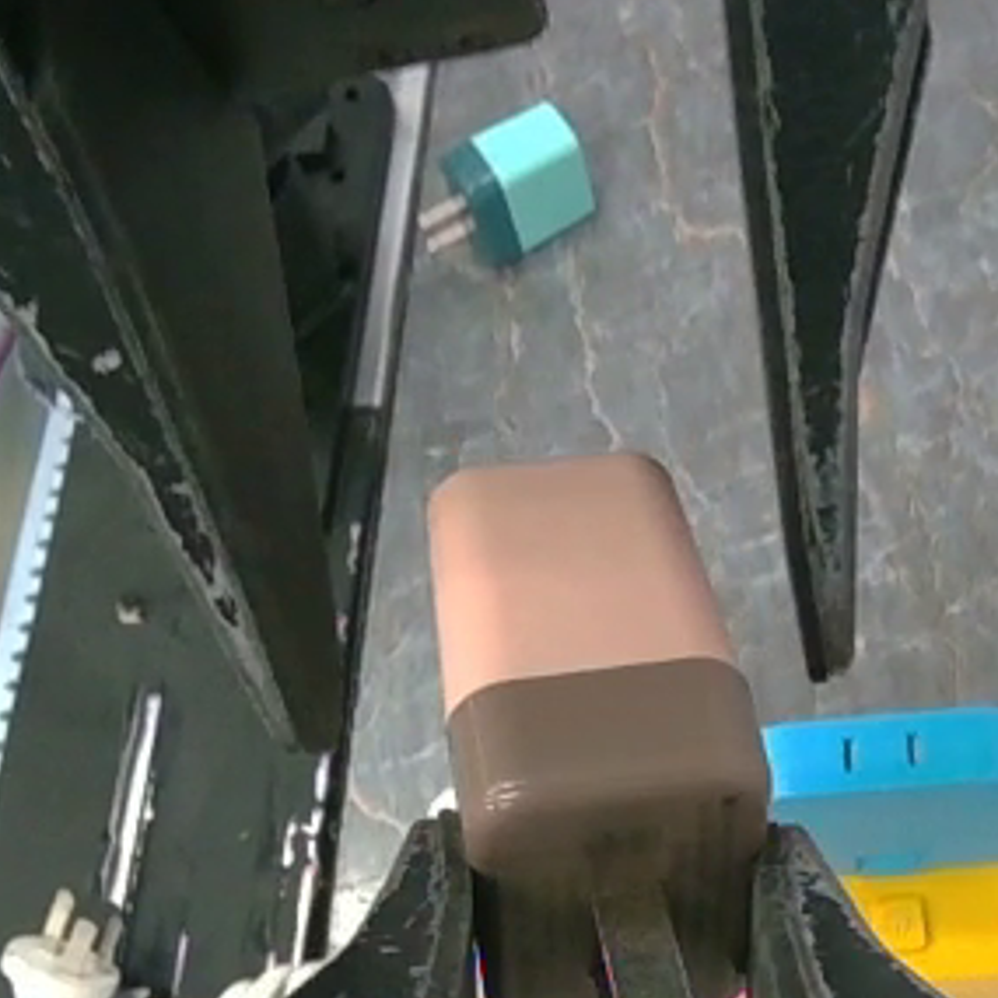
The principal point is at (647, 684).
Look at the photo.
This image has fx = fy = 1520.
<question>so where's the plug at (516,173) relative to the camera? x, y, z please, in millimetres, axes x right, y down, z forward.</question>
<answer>(-45, -176, 519)</answer>
